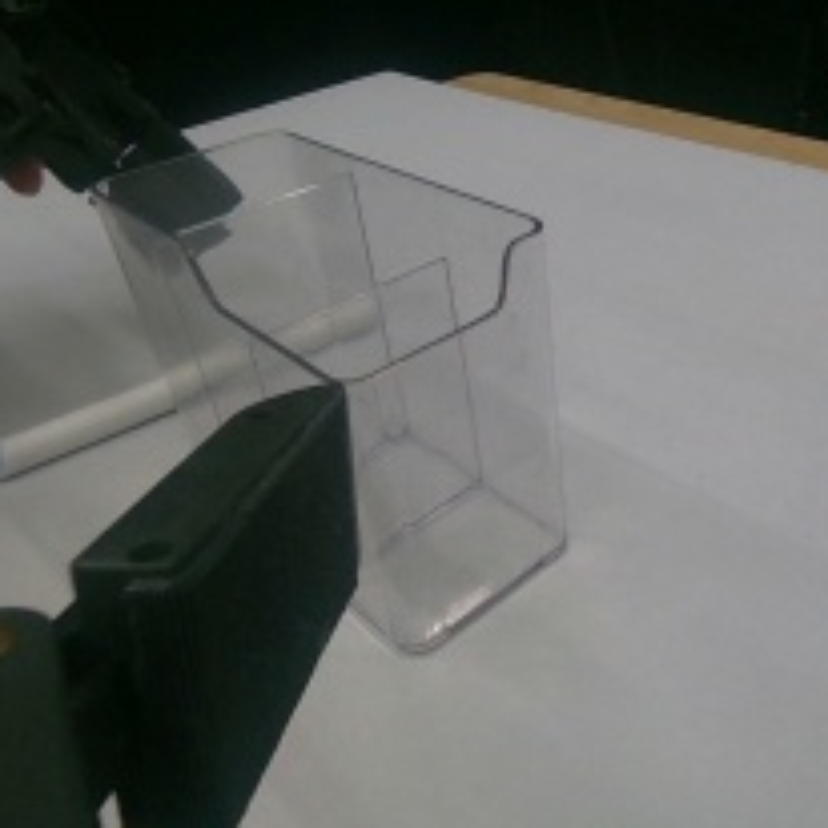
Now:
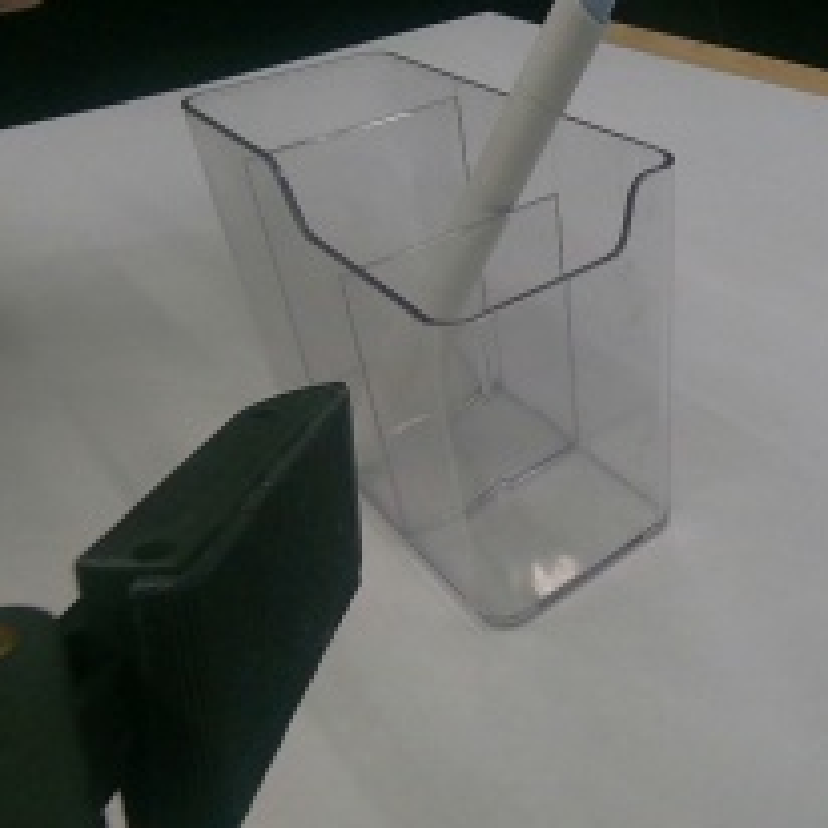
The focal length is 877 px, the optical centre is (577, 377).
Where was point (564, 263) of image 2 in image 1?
[456, 318]
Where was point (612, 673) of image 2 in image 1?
[521, 688]
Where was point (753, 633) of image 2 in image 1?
[647, 641]
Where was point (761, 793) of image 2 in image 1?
[655, 781]
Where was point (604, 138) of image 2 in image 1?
[484, 208]
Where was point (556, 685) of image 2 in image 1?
[470, 703]
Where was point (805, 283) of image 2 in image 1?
[690, 320]
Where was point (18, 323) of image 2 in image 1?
out of view
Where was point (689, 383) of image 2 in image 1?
[585, 419]
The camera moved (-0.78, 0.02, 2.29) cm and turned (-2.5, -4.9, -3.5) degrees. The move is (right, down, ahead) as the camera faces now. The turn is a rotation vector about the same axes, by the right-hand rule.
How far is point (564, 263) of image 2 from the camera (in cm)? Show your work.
In image 1: (456, 318)
Lens distortion: small
Corrected for the turn = (456, 318) rotated by (2.5, 4.9, 3.5) degrees = (536, 275)
Parallax in x = 536 − 564 = -28 px
Pixels from centre = 536 − 577 = -41 px
Depth = (focal length × move right − pixels from centre × move ahead) ÷ parallax = (877 × (-0.78) − (-41) × 2.29) ÷ (-28) = (-684.06 − (-93.89)) ÷ (-28) = -590.17 ÷ (-28) = 21.1 cm
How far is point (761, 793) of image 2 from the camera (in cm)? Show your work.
In image 1: (655, 781)
Lens distortion: small
Corrected for the turn = (655, 781) rotated by (2.5, 4.9, 3.5) degrees = (706, 745)
Parallax in x = 706 − 761 = -55 px
Pixels from centre = 706 − 577 = 129 px
Depth = (focal length × move right − pixels from centre × move ahead) ÷ parallax = (877 × (-0.78) − 129 × 2.29) ÷ (-55) = (-684.06 − 295.41) ÷ (-55) = -979.47 ÷ (-55) = 17.8 cm
